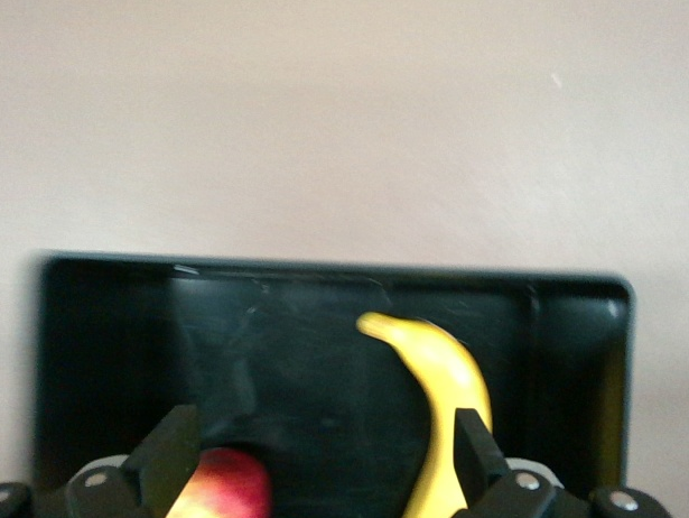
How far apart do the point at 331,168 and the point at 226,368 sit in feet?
0.553

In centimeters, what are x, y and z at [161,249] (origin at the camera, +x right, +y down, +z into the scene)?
(-13.8, -0.7, 33.0)

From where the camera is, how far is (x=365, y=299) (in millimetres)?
324

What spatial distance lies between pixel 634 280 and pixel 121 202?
1.288 ft

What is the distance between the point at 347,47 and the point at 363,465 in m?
0.314

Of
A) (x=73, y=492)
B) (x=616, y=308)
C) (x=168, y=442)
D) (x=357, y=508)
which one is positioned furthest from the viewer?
(x=357, y=508)

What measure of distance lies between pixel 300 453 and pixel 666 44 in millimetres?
412

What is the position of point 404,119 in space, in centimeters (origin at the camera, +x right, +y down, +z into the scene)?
(4.5, -10.4, 32.6)

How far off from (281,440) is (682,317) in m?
0.317

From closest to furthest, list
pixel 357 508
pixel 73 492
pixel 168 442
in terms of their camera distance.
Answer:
pixel 73 492 < pixel 168 442 < pixel 357 508

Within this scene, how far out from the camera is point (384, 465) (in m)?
0.322

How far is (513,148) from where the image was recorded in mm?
324

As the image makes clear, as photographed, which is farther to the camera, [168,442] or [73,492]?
[168,442]

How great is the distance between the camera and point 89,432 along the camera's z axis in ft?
0.908

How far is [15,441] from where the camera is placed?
1.089 feet

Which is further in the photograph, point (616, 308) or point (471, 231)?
point (471, 231)

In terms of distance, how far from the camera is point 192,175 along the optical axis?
0.329 m

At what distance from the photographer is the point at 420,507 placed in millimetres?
294

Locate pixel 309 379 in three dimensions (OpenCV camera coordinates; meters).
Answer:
(-0.026, 0.090, 0.324)

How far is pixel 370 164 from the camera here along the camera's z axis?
32.6cm

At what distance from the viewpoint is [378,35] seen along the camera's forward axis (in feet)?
1.073

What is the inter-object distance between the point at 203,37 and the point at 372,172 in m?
0.163

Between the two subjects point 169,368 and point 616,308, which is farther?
point 169,368
